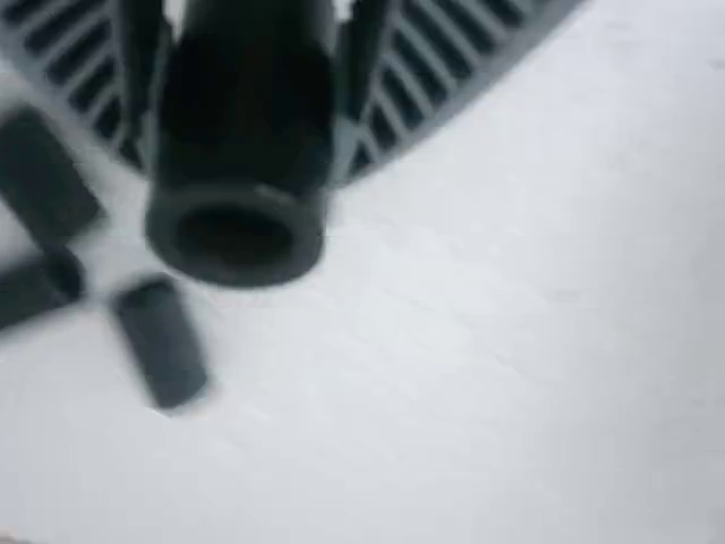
**Question:** What's the distance from my viewpoint to pixel 210,396? Use mm. No need to be exact.
**Answer:** 254mm

